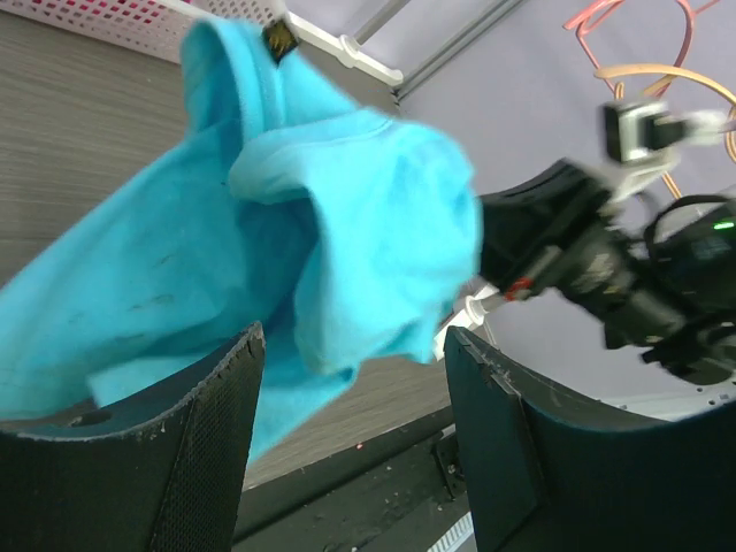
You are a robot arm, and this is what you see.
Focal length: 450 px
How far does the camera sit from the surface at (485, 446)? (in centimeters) It's 10 cm away.
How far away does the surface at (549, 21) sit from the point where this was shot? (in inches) Roughly 35 in.
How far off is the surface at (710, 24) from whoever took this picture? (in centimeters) It's about 73 cm away.
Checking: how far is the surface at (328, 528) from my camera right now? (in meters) Estimated at 0.42 m.
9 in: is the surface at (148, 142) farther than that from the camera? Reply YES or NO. YES.
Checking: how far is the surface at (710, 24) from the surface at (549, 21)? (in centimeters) 27 cm
